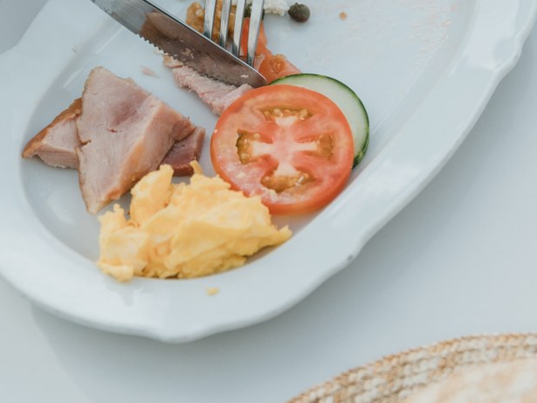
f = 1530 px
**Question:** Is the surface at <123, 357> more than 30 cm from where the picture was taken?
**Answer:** yes

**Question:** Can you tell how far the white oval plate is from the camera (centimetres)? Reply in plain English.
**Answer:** The white oval plate is at a depth of 78.0 cm.

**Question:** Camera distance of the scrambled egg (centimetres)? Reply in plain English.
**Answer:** The camera's distance to the scrambled egg comes out to 67.4 cm.

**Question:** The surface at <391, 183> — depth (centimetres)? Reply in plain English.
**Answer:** The picture puts the surface at <391, 183> at a depth of 68.9 cm.

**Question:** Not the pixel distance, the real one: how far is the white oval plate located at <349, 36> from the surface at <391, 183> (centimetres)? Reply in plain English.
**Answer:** Measured point to point, the white oval plate located at <349, 36> and the surface at <391, 183> are 11.5 cm apart.

